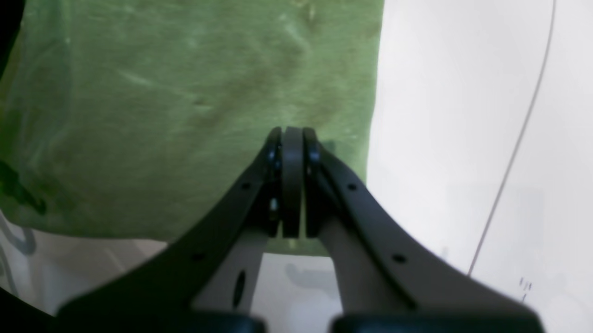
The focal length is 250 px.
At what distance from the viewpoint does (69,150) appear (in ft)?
0.509

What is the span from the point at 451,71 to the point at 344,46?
0.056 meters

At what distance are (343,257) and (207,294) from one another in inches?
1.62

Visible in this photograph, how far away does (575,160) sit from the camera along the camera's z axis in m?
0.134

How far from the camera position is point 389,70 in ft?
0.438

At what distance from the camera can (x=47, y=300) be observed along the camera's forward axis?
200 millimetres

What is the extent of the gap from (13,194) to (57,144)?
5.8 cm

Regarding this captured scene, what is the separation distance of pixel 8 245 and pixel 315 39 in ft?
0.890

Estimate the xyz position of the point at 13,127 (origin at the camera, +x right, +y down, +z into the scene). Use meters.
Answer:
(-0.181, -0.025, 0.159)

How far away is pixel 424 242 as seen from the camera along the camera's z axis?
15.5 cm

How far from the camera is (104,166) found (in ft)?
0.520

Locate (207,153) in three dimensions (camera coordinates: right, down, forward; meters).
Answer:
(-0.054, -0.008, 0.154)

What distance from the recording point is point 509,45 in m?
0.125

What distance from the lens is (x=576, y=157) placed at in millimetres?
134

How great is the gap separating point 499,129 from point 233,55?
14.9 cm

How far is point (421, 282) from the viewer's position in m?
0.051

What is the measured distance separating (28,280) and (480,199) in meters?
0.331

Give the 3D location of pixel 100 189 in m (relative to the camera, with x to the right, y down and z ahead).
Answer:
(-0.126, 0.015, 0.161)
